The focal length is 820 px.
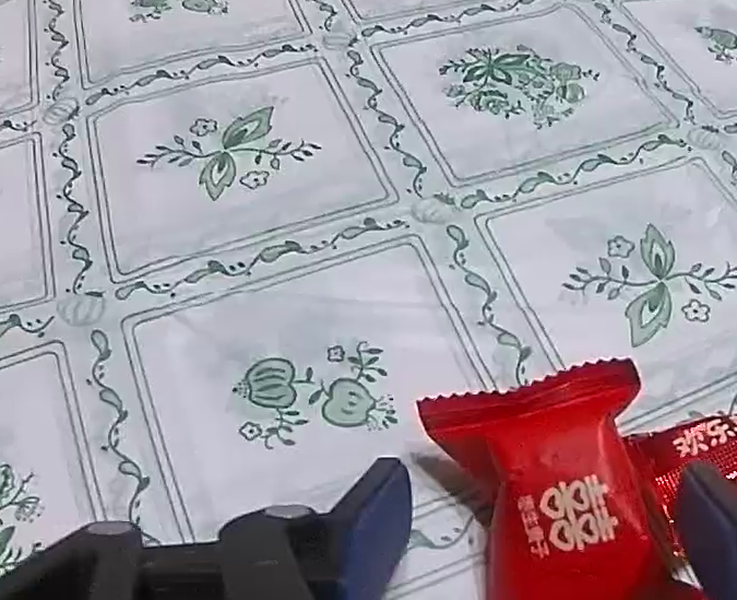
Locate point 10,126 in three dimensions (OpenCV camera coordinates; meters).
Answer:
(-0.124, -0.056, 0.255)

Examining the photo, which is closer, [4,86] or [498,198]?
[498,198]

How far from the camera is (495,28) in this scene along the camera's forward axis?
284mm

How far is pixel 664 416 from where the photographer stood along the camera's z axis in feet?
0.642

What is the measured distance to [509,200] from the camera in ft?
0.774

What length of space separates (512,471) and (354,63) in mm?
163

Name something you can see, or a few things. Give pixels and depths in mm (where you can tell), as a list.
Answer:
- bright red pillow-shaped candy wrapper (581, 527): 153 mm
- darker red foil candy (728, 456)

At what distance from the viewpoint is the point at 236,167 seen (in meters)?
0.242

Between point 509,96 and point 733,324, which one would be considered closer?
point 733,324

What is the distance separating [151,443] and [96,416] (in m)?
0.017

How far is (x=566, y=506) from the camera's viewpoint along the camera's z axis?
0.156m

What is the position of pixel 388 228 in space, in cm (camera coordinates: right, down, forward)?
(0.5, -2.0, 22.9)

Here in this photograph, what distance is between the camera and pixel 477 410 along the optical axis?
0.170 metres

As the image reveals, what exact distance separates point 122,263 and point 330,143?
0.073 metres

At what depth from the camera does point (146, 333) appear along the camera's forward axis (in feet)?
0.688

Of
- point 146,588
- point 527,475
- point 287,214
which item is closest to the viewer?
point 146,588

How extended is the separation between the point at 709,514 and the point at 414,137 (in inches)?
6.52

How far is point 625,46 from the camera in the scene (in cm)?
27.9
